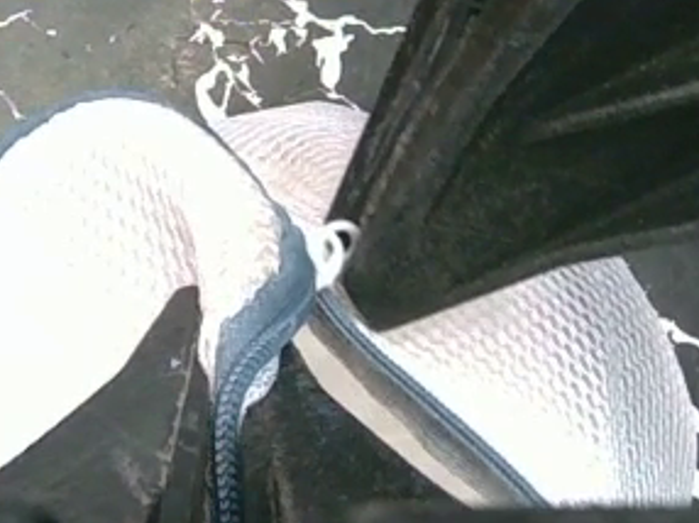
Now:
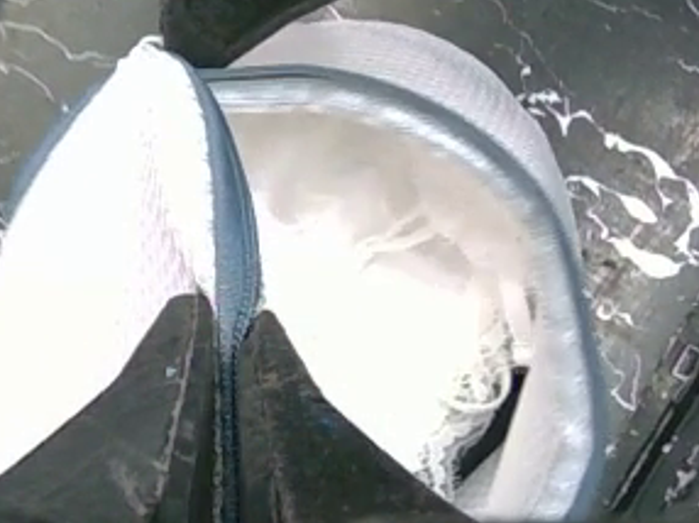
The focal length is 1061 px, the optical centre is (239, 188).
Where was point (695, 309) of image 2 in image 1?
out of view
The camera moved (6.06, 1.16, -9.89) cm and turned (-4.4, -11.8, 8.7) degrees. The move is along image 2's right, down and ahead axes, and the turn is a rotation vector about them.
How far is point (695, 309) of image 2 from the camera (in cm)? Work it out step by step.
Same point in image 1: out of view, so can't triangulate
Depth by eye ≈ 38.2 cm
